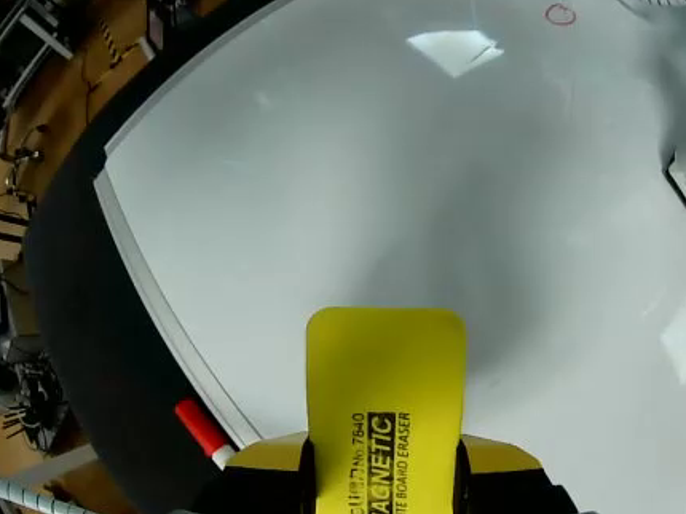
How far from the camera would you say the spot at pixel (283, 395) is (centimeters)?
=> 16.9 cm.
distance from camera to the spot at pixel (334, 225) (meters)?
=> 0.179 m.
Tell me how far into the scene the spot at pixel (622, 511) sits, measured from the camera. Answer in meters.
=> 0.116 m.
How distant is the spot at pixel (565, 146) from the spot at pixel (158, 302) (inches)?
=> 10.6 in.
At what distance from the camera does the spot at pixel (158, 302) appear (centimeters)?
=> 19.1 cm.
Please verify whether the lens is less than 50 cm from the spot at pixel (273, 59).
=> Yes.
